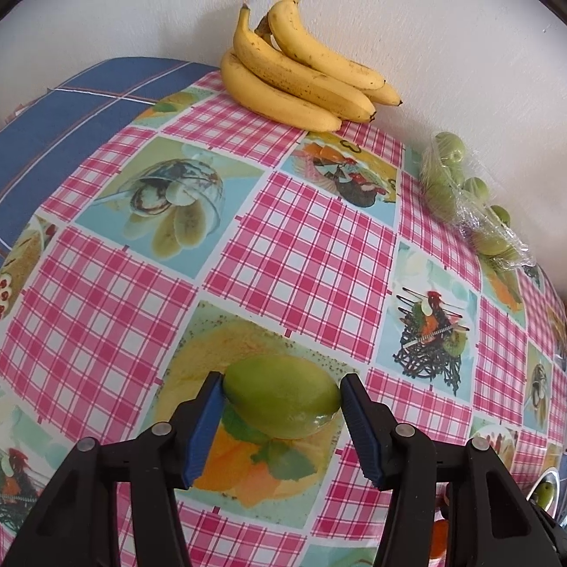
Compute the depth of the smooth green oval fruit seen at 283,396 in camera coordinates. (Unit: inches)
4.0 in
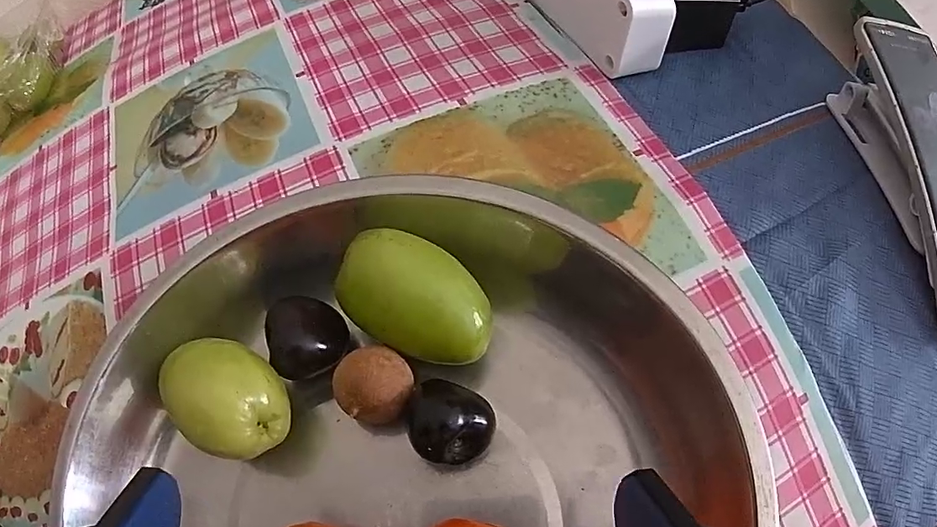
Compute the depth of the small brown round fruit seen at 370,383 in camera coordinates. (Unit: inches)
6.0 in
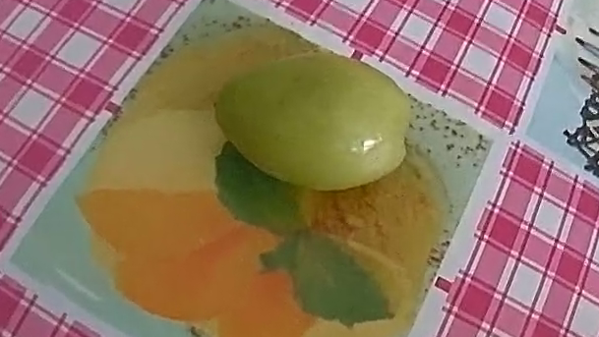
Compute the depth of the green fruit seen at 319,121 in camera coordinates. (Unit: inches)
6.0 in
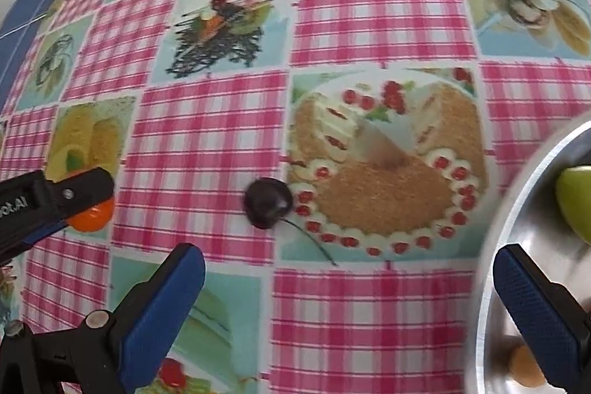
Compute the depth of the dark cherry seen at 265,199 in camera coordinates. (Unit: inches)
6.5 in
